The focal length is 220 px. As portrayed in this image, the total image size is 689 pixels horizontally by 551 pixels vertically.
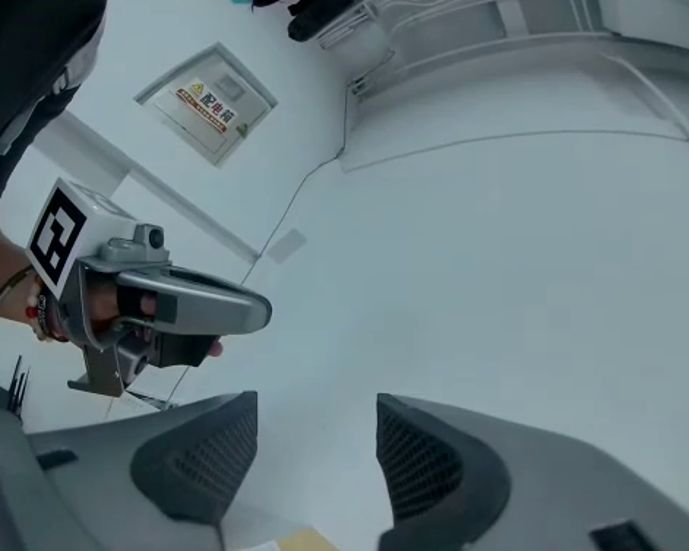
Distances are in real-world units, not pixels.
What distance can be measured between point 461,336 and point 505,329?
102 mm

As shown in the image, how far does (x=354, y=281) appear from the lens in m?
0.77

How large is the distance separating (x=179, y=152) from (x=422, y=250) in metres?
0.99

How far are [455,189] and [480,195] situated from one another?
0.10m

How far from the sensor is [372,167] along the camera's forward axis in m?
1.10

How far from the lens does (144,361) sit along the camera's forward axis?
0.416 ft

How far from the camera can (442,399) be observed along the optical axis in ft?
1.43

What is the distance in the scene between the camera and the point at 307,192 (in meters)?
1.13

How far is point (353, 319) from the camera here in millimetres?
686

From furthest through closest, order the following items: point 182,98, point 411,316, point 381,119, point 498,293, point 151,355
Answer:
point 381,119 → point 182,98 → point 411,316 → point 498,293 → point 151,355

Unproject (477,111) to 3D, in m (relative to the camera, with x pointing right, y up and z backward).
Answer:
(0.668, 0.796, -0.880)

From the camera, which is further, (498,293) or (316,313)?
(316,313)

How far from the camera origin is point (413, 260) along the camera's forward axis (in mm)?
682

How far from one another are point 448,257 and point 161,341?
668 mm

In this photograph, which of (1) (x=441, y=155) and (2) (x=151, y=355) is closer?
(2) (x=151, y=355)

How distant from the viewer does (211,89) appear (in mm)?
755

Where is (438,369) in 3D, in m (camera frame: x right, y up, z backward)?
(0.222, -0.215, -0.480)

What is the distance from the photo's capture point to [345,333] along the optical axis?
0.67 metres

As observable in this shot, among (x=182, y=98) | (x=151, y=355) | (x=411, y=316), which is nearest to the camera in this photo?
(x=151, y=355)

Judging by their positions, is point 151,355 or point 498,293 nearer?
point 151,355

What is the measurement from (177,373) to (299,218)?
3.002ft

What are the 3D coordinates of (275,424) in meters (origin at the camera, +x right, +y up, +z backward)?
(-0.213, -0.486, -0.606)

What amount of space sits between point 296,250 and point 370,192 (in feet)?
1.49
